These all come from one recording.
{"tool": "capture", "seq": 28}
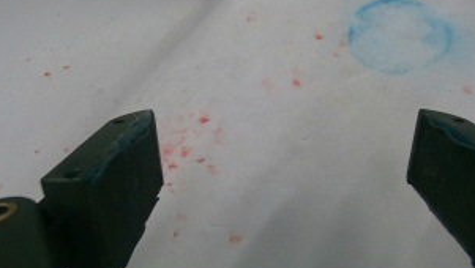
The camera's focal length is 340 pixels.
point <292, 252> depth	0.119 m
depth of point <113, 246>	0.077 m
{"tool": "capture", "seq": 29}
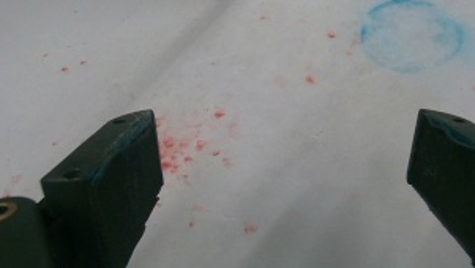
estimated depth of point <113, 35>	0.222 m
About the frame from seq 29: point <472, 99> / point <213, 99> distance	0.114 m
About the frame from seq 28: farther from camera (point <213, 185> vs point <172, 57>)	point <172, 57>
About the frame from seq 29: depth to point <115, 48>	0.214 m
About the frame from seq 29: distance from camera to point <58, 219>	0.074 m
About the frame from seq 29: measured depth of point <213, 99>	0.171 m
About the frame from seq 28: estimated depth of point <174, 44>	0.195 m
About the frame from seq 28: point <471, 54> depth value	0.140 m
